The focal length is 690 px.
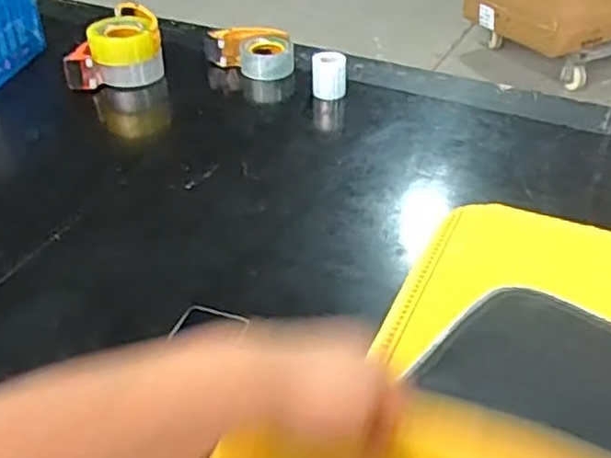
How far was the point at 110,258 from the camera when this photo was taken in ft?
2.91

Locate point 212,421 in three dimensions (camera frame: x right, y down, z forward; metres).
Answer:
(-0.050, 0.103, 0.371)

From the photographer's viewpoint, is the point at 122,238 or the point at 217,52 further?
the point at 217,52

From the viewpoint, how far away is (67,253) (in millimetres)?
887

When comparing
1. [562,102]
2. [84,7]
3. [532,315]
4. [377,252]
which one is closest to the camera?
[532,315]

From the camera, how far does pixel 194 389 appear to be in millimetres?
365

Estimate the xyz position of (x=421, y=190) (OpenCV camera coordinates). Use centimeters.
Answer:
(17.0, -5.6, 100.5)

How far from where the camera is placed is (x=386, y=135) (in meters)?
1.15

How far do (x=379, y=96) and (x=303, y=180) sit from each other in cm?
32.4

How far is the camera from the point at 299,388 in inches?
16.04

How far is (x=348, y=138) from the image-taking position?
1149 mm

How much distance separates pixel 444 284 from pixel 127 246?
407mm

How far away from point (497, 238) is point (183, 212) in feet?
1.38

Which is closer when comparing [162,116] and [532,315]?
[532,315]

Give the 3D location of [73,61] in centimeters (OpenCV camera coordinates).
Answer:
(-41.3, -29.9, 123.8)

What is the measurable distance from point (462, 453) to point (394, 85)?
0.96 metres

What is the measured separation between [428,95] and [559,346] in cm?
61.4

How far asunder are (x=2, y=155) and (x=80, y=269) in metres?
0.58

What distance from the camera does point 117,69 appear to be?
1.28 metres

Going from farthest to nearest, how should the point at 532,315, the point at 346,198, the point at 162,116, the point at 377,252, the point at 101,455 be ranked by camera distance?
the point at 162,116 > the point at 346,198 > the point at 377,252 > the point at 532,315 > the point at 101,455

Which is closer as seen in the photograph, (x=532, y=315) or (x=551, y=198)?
(x=532, y=315)

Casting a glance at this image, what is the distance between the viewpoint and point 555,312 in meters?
0.77

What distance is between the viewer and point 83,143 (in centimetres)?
110.9
